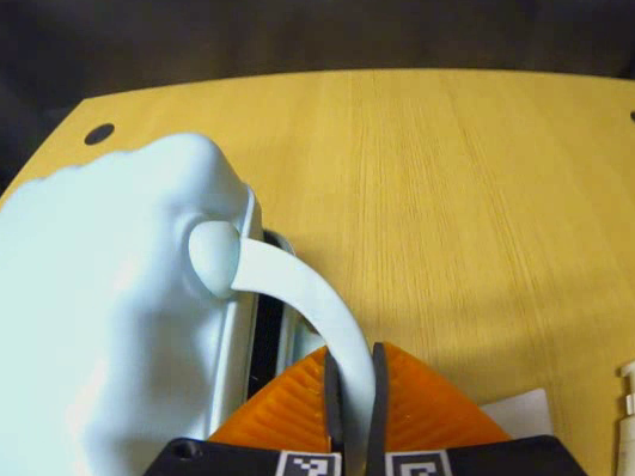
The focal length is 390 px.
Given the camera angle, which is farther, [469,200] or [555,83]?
[555,83]

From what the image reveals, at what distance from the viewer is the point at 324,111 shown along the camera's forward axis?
1.442 ft

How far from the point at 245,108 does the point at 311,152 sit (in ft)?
0.481

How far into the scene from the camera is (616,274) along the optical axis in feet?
0.815

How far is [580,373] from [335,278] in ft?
0.668

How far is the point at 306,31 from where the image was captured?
0.454 metres

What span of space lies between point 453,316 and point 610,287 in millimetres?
139

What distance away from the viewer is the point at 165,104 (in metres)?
0.506

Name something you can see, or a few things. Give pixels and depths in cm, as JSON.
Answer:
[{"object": "pale blue suitcase", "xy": [75, 328], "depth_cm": 11.4}, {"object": "desk", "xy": [482, 221], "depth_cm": 30.6}, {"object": "curved handle", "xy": [315, 303], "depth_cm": 12.9}, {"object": "flat white sachet", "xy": [520, 412], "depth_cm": 20.1}]

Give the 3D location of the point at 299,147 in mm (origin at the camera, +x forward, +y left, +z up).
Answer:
(401, 21, 109)

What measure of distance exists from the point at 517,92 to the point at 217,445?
527 millimetres

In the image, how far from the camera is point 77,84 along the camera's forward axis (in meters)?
0.531

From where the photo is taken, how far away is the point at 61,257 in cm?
13.3

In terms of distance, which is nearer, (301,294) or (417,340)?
(301,294)

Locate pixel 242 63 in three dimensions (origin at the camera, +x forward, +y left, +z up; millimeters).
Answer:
(505, 119, 286)

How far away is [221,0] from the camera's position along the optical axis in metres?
0.408

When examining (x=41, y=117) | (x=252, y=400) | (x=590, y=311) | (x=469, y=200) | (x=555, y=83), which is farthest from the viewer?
(x=41, y=117)

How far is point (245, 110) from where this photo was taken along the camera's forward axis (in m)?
0.463
